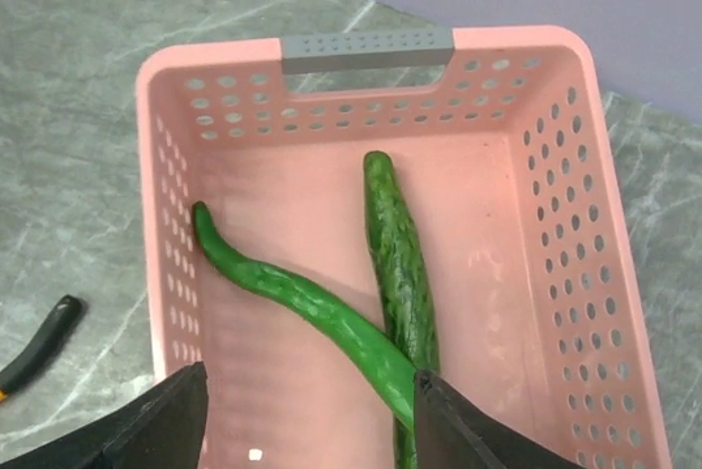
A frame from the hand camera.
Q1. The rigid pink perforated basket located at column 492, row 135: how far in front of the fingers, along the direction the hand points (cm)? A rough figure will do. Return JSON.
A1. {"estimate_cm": 21}

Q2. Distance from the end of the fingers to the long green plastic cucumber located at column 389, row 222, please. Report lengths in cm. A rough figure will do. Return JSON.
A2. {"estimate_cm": 17}

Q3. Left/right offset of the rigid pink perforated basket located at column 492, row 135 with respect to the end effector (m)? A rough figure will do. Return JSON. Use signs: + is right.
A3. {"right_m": 0.10}

